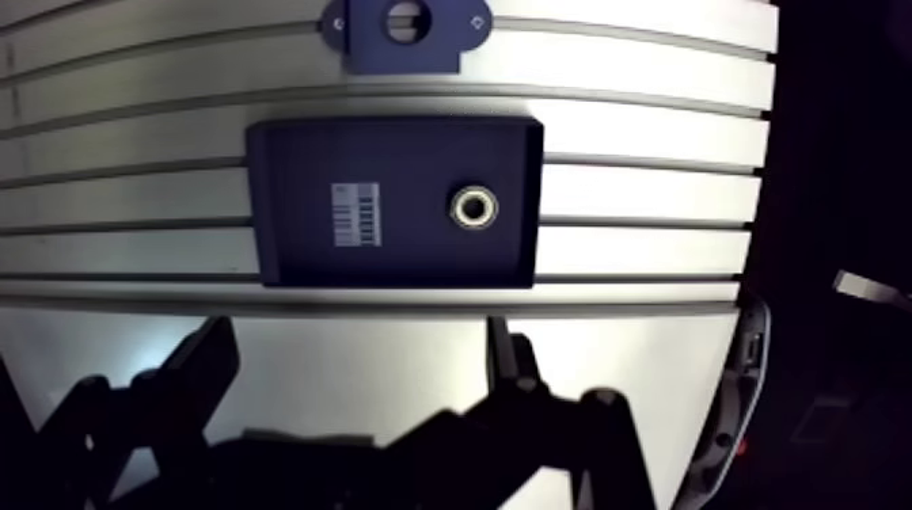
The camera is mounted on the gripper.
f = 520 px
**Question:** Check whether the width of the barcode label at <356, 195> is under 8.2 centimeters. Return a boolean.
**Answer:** True

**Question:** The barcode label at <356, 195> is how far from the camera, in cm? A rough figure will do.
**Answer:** 38 centimeters.

